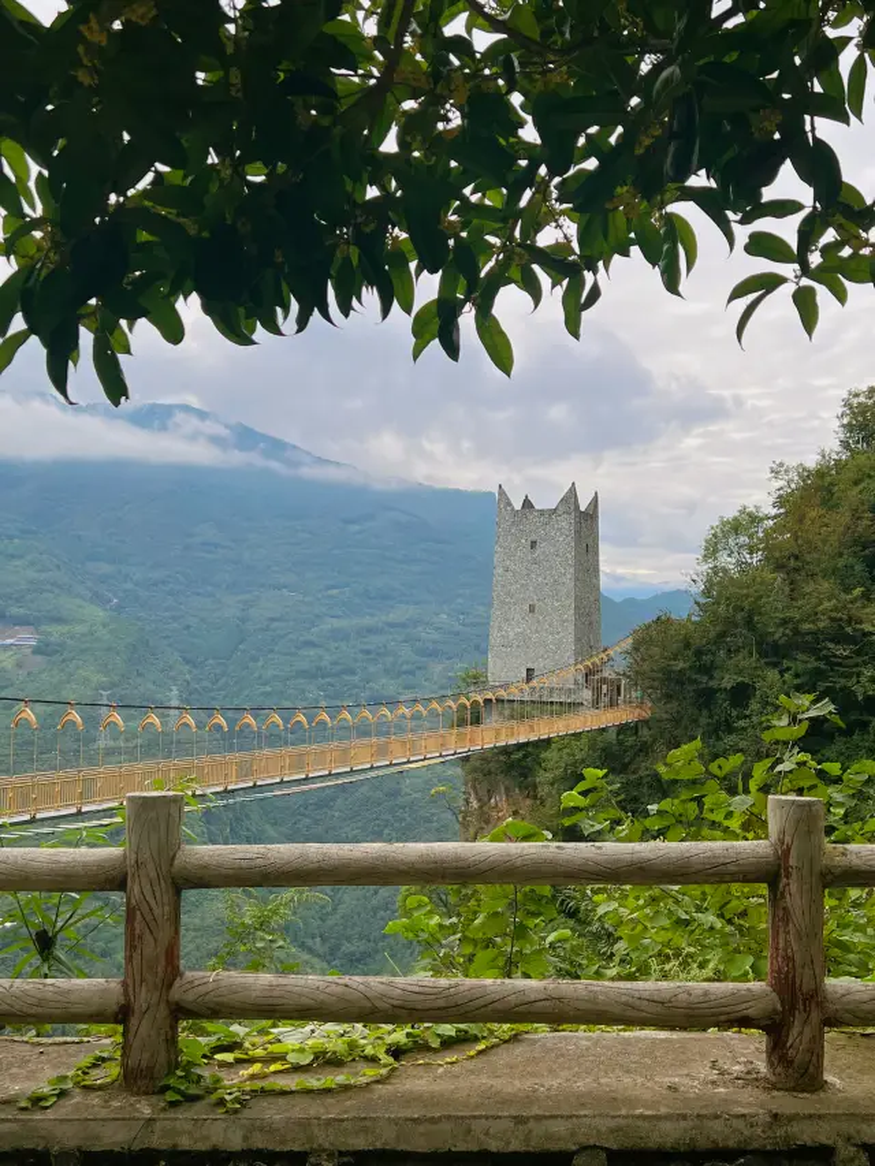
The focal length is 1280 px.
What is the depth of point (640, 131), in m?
3.873
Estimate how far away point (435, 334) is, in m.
4.196
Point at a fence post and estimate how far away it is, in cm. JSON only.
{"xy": [149, 938], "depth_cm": 471.9}
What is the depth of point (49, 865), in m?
4.783
